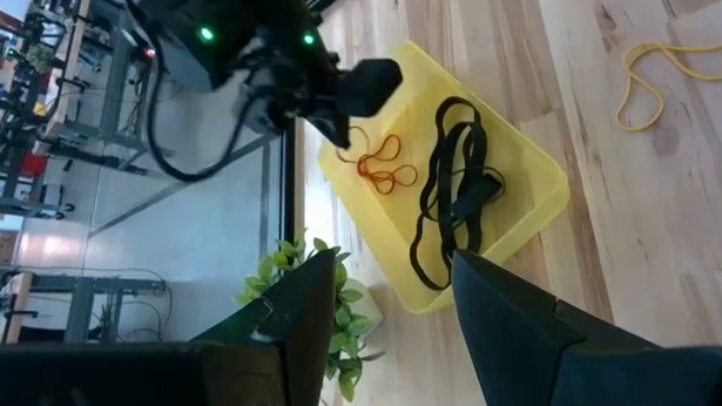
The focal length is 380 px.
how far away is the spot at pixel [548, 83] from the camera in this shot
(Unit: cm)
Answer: Depth: 37.4 cm.
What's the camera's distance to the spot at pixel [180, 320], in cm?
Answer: About 268.0 cm from the camera.
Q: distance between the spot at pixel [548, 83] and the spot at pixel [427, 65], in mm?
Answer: Straight line: 137 mm.
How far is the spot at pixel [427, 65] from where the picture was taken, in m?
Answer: I'd estimate 0.445 m.
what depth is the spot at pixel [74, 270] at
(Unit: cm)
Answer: Its depth is about 405.3 cm.
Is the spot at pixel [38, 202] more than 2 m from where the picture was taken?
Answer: yep
